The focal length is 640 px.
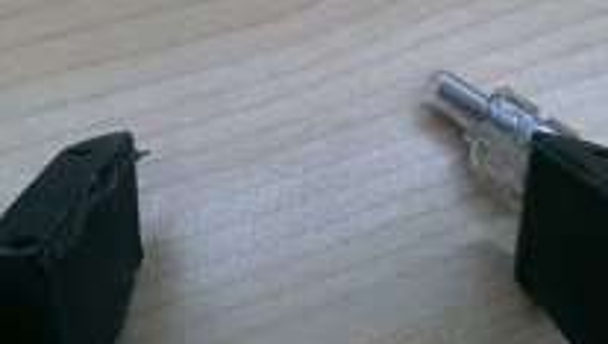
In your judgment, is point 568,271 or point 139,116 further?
point 139,116

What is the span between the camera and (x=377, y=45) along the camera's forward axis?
12.9 cm

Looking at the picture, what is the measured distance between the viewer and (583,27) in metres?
0.133

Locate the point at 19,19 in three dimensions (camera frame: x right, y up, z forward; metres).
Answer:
(-0.059, 0.032, 0.128)

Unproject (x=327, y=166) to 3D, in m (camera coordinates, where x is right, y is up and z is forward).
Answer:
(0.004, 0.001, 0.116)

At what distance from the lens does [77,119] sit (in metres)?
0.118

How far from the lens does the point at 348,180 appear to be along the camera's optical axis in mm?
114

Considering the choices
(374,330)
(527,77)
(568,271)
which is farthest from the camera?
(527,77)

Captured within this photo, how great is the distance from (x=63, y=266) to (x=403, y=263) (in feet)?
0.191

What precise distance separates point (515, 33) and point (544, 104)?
17 millimetres

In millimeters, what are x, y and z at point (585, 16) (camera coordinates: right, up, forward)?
(59, 33, 135)

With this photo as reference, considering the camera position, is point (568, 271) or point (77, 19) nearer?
point (568, 271)

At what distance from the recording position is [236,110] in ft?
0.394

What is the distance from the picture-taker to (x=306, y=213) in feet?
0.365

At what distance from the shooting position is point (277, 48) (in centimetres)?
12.7

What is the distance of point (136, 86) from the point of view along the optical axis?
0.399 ft

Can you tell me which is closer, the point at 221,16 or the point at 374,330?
the point at 374,330

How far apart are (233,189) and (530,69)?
0.064 meters

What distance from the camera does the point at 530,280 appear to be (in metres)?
0.104

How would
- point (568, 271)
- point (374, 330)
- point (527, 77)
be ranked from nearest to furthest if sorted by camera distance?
point (568, 271) → point (374, 330) → point (527, 77)

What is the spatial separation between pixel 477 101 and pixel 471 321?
0.038 meters

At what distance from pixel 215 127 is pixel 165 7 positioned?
3.2 centimetres
